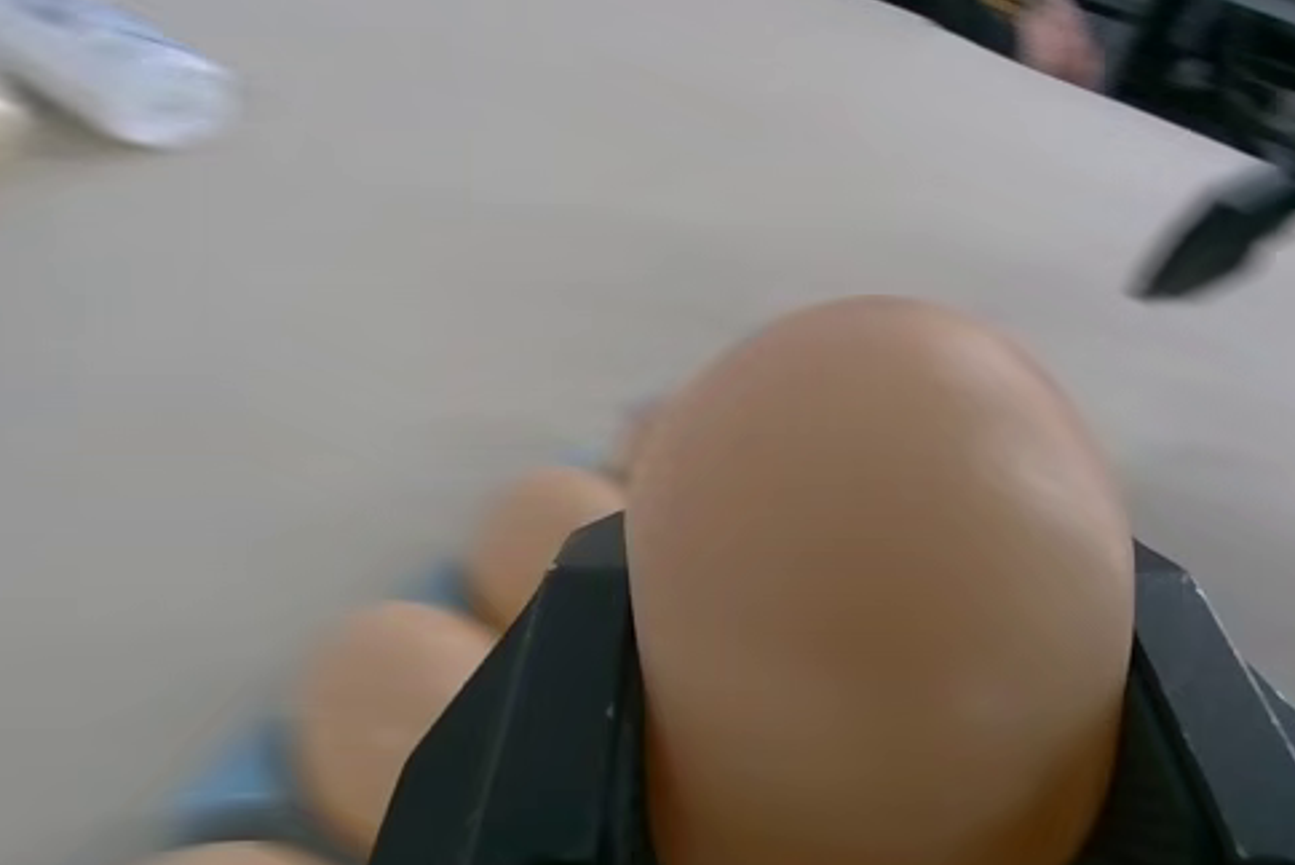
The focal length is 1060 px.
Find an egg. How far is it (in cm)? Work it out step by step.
Location: (878, 534)
Edge pixels: (641, 652), (1129, 612)
Size in the image = √((1129 − 641)² + (652 − 612)²) = 490 px
Real size ≈ 3.2 cm
Distance from the camera = focal length × real size ÷ size in the image = 1060 × 3.2 ÷ 490 = 6.9 cm
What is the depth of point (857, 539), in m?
0.066
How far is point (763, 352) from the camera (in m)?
0.074
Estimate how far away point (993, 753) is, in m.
0.065
